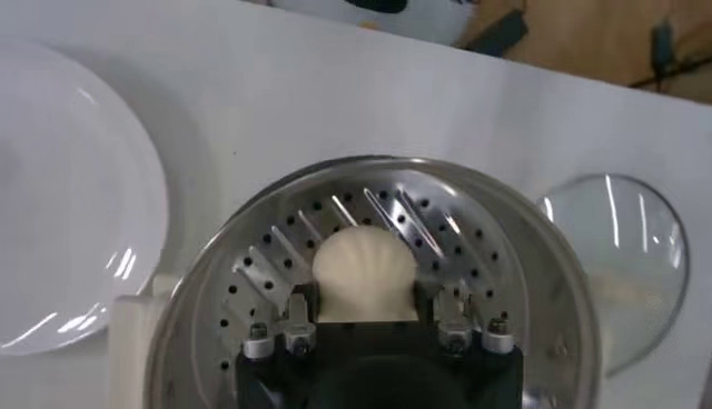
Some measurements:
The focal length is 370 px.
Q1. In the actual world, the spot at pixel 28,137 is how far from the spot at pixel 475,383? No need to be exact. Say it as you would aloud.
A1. four hundred sixty-seven millimetres

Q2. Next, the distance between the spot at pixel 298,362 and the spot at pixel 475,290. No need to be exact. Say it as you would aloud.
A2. two hundred eight millimetres

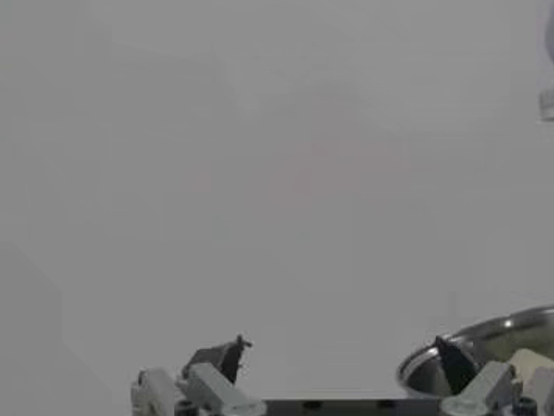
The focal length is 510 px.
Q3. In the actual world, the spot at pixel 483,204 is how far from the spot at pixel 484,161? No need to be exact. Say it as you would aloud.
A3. sixty-two millimetres

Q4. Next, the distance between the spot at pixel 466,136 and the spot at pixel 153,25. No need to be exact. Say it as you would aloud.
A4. four hundred fifty-three millimetres

